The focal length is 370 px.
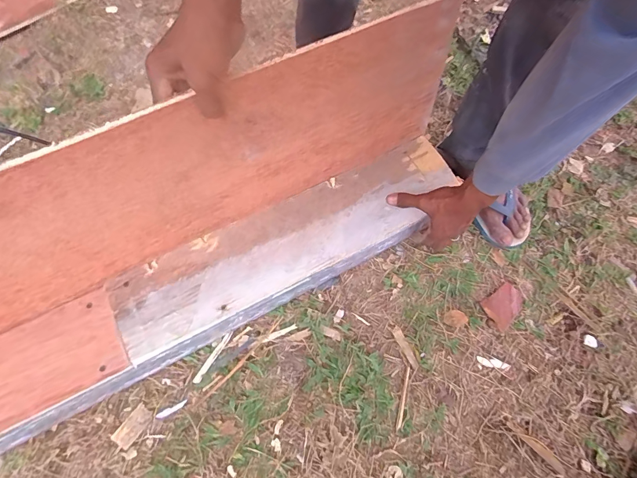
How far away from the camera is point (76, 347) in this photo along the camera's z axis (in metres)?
0.54

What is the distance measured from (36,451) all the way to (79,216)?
0.37m

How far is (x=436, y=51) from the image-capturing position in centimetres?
46.6

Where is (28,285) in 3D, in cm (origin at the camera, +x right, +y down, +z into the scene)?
(-35.7, 5.7, 49.9)

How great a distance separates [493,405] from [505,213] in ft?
1.02

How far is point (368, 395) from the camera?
0.53m

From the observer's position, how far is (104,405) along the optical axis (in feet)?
1.91

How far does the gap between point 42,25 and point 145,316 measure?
93.2 cm

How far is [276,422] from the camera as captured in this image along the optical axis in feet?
1.75

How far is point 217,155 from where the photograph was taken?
456 mm

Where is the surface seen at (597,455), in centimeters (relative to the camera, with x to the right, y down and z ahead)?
(38.7, 29.9, 48.0)

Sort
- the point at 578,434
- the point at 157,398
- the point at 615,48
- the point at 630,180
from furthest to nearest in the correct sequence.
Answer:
the point at 630,180 → the point at 157,398 → the point at 578,434 → the point at 615,48

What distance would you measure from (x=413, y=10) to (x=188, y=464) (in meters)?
0.63

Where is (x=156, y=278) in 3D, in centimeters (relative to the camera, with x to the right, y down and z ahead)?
(-23.4, 5.7, 56.8)

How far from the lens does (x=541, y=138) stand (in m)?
0.33

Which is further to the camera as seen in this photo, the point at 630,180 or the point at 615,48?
the point at 630,180

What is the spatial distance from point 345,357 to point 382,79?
0.40m

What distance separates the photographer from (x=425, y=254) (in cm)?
63.3

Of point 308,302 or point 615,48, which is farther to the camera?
point 308,302

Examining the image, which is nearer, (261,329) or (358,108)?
(358,108)

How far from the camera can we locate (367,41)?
401 millimetres

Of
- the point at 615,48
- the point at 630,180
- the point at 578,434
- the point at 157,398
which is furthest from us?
the point at 630,180

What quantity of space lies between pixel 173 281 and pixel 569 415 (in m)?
0.60
